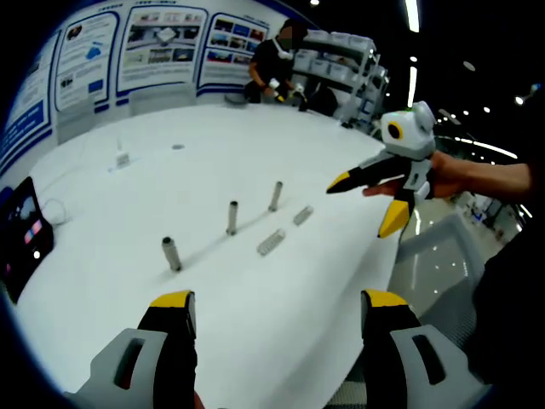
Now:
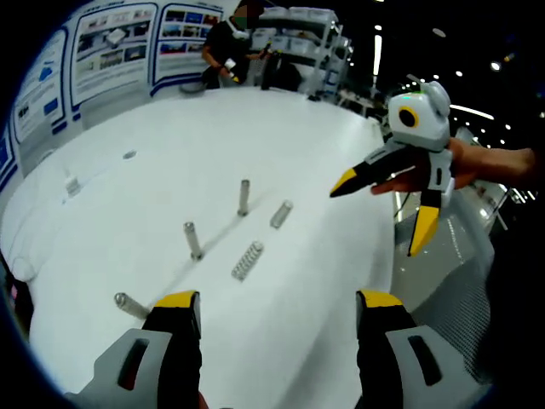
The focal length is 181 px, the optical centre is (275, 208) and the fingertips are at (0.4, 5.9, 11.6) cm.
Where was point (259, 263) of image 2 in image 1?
[280, 247]
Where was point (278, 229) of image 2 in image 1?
[299, 226]
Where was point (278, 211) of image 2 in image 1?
[301, 213]
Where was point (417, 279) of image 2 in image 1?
[423, 293]
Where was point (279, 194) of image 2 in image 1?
[303, 200]
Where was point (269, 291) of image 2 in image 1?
[284, 276]
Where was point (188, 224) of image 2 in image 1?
[232, 202]
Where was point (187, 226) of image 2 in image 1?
[231, 203]
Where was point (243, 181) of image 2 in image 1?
[278, 182]
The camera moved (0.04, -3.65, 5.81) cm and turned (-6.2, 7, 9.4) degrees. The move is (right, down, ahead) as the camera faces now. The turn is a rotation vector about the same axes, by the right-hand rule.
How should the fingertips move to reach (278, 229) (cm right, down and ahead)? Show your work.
In image 1: (299, 226)
Lens distortion: small
With the camera's turn undone = (299, 226) rotated by (6.2, -7, -9.4) degrees = (278, 204)
Shift in y = 204 - 229 = -25 px
Pixels from centre = 204 - 208 = -4 px
Depth = (focal length * move down - pixels from centre * move ahead) / shift = (181 * (-3.65) - (-4) * 5.81) / (-25) = (-660.65 - (-23.24)) / (-25) = -637.41 / (-25) = 25.5 cm
Right of the camera = (x - centre x) * depth / focal length = (278 - 275) * 25.5 / 181 = 0.4 cm
Down from the camera = (y - centre y) * depth / focal length = (229 - 208) * 25.5 / 181 = 3.0 cm
Offset = (right, down, depth) - fingertips = (0.4, 3.0, 25.5) - (0.4, 5.9, 11.6) = (0.0, -2.9, 13.9) cm
Between the fingers? no
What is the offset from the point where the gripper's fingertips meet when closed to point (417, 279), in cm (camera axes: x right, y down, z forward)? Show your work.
In image 1: (423, 293)
Lens distortion: too large to triangulate
Estimated depth: about 20.9 cm
Right of the camera: about 23.2 cm
Down from the camera: about 11.6 cm
Offset = (right, down, depth) - fingertips = (23.2, 11.6, 20.9) - (0.4, 5.9, 11.6) = (22.8, 5.7, 9.3) cm
Between the fingers? no
